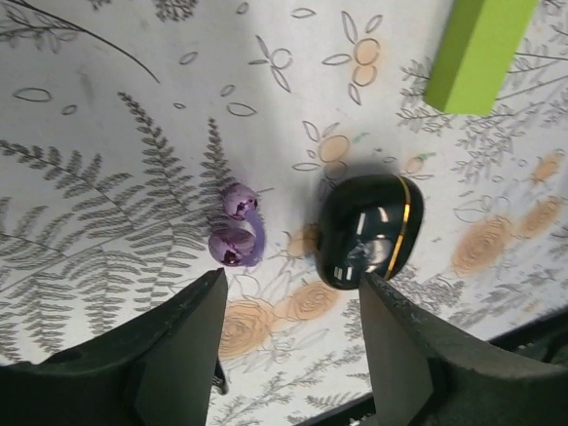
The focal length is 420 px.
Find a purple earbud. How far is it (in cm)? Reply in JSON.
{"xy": [236, 247], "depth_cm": 15.8}
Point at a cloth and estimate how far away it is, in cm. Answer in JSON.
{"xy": [87, 104], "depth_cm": 12.1}
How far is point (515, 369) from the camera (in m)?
0.06
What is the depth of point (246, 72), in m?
0.13
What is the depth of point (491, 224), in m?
0.23
